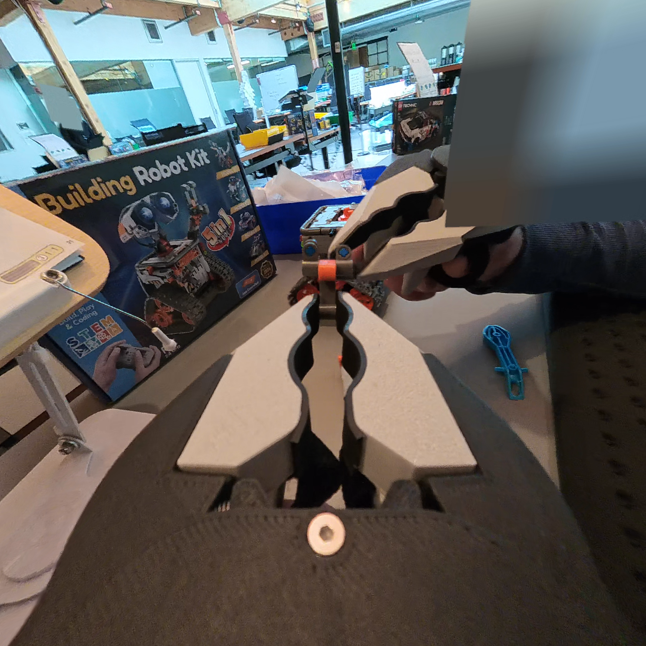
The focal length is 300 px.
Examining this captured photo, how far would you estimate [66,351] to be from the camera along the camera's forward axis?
30.8 cm

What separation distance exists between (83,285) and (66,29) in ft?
24.90

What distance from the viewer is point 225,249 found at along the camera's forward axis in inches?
17.47

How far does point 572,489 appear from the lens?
19.3 centimetres

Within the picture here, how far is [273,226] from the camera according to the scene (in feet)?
1.90

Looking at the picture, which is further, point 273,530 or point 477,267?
point 477,267

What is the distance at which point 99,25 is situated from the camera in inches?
201.05

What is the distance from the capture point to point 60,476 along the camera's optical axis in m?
0.28

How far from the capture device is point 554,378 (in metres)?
0.26

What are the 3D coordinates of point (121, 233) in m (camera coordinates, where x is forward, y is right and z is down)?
(0.332, -0.219, -0.098)

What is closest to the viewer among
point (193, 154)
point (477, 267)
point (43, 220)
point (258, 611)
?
point (258, 611)

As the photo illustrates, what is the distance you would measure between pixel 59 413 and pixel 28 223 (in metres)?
0.16

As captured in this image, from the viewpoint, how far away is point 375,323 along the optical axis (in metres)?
0.11

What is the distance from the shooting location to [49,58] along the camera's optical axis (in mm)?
4988

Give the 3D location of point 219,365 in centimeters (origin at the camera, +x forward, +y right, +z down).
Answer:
(9.1, -3.1, 1.3)

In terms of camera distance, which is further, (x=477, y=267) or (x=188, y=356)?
(x=188, y=356)

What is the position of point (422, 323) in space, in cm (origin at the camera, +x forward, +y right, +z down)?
(37.2, 12.4, 0.1)

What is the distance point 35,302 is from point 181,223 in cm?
22.5

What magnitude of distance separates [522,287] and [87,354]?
445mm

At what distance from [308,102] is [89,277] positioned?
3.36 metres

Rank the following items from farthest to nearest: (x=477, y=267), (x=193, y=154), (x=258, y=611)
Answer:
(x=193, y=154) → (x=477, y=267) → (x=258, y=611)

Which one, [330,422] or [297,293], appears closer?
[330,422]

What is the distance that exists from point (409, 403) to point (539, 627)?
0.142 ft
